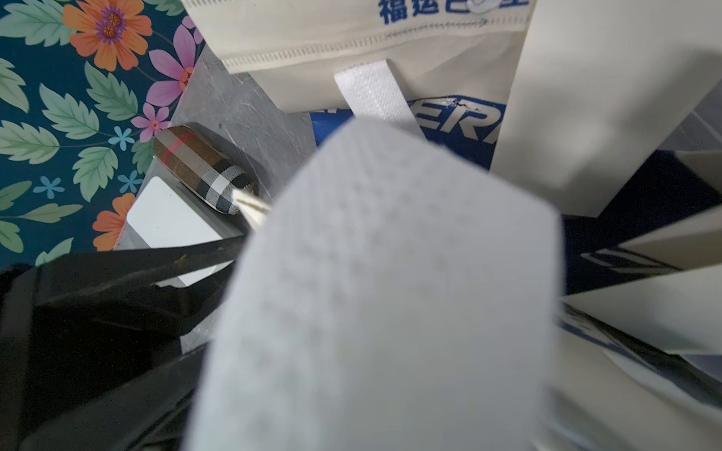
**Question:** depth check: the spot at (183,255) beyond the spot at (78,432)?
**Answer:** Yep.

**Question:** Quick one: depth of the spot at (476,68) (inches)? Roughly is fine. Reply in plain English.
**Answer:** The spot at (476,68) appears at a camera distance of 5 inches.

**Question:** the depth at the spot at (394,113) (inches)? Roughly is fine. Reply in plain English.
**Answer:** Seen from the camera, the spot at (394,113) lies at a depth of 5 inches.

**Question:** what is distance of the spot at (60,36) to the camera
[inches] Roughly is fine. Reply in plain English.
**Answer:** The spot at (60,36) lies at roughly 14 inches from the camera.

